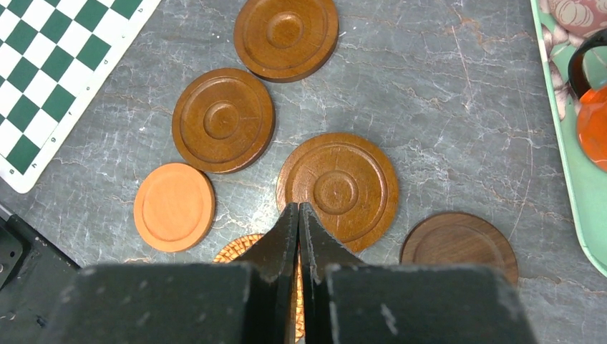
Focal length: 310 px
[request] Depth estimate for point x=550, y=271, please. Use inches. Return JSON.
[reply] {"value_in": 10}
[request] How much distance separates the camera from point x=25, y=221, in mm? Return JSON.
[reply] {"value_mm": 354}
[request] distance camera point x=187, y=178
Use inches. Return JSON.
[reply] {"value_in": 12}
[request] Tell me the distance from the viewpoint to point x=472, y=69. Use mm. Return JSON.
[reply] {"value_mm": 279}
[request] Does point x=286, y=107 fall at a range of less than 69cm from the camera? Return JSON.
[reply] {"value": true}
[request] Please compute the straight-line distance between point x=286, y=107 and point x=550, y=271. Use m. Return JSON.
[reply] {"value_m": 0.27}
